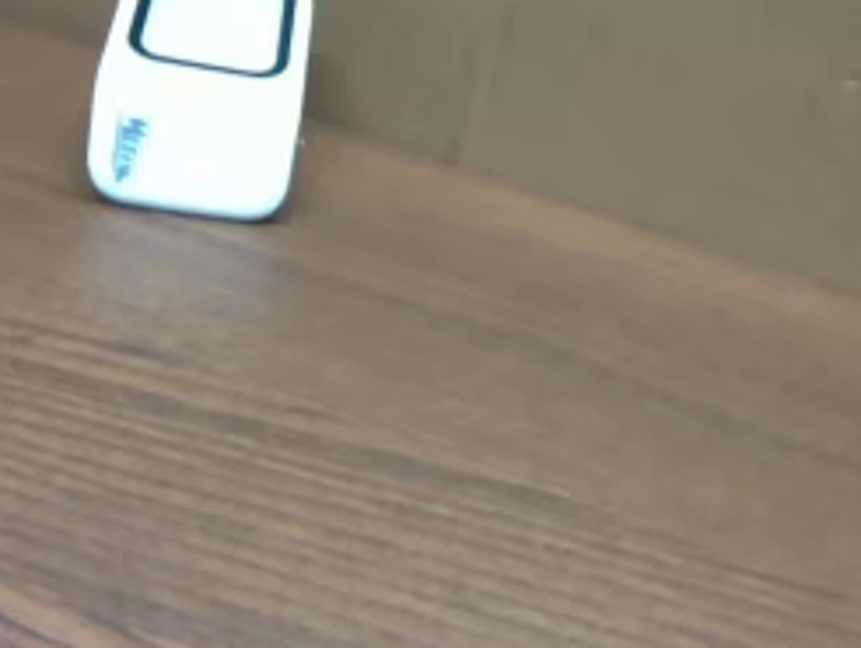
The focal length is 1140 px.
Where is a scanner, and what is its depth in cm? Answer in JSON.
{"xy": [201, 85], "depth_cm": 50.7}
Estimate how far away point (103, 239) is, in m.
0.488
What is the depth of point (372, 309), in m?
0.494
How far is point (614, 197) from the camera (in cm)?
64.5
